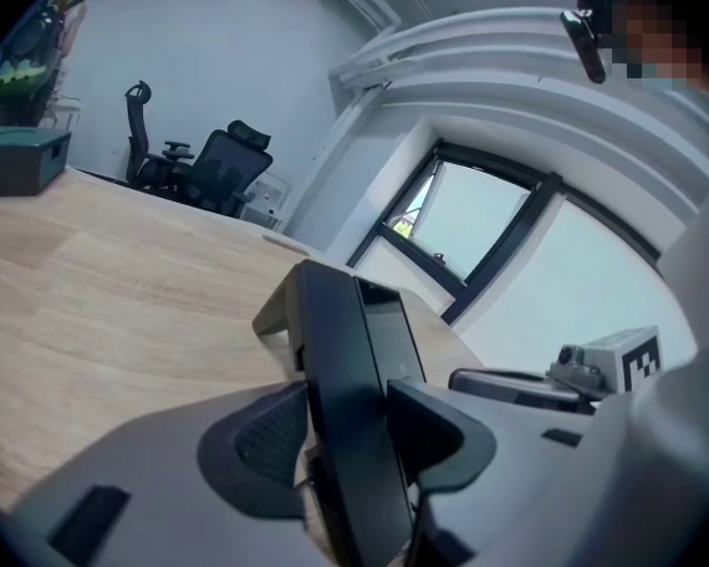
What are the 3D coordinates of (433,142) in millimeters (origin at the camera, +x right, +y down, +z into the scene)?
(624, -1111, 1225)

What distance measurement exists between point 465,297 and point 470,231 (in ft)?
1.851

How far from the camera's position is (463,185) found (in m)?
1.208

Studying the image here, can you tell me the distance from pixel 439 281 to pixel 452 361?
0.735 metres

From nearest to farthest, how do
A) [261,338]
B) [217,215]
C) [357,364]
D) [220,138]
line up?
[357,364] < [261,338] < [217,215] < [220,138]

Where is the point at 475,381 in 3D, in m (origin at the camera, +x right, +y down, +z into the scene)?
(0.097, 0.076, 0.124)

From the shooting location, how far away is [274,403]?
63mm

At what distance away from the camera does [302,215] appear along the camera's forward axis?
75.26 inches

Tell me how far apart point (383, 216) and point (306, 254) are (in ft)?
3.884

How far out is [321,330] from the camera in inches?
3.76

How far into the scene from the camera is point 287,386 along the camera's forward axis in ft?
0.260

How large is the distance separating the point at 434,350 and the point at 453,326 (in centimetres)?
70.7

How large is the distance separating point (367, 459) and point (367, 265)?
1509 mm

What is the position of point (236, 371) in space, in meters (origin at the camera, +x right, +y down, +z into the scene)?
(-0.091, 0.068, 0.122)

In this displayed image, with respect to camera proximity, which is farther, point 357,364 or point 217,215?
point 217,215

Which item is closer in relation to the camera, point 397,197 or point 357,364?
point 357,364

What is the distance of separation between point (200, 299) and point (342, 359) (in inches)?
6.10

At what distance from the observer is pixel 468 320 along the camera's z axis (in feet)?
3.183

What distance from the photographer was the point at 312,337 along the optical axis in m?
0.092

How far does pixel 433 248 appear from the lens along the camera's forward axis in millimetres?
1470

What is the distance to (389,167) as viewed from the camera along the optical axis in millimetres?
1225

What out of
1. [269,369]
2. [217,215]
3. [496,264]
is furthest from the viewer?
[496,264]

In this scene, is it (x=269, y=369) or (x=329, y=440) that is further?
(x=269, y=369)
